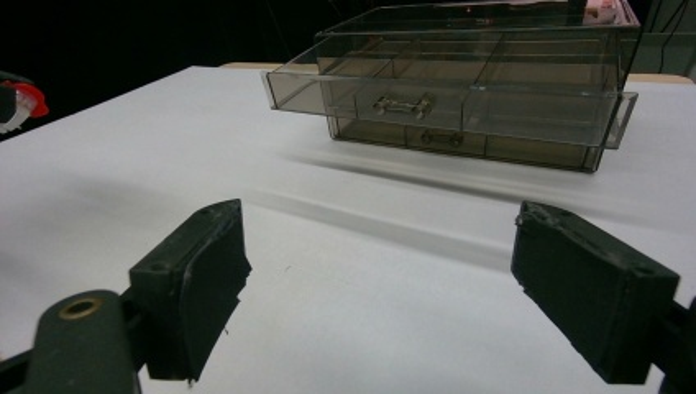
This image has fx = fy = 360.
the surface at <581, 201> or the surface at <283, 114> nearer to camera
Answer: The surface at <581, 201>
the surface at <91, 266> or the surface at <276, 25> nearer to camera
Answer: The surface at <91, 266>
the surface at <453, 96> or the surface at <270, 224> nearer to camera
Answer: The surface at <453, 96>
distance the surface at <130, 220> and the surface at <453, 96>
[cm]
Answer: 27.0 cm
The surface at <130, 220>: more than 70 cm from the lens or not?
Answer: No
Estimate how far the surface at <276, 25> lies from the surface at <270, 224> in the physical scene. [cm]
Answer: 139.1 cm
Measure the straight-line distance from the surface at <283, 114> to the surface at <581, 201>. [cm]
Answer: 33.5 cm
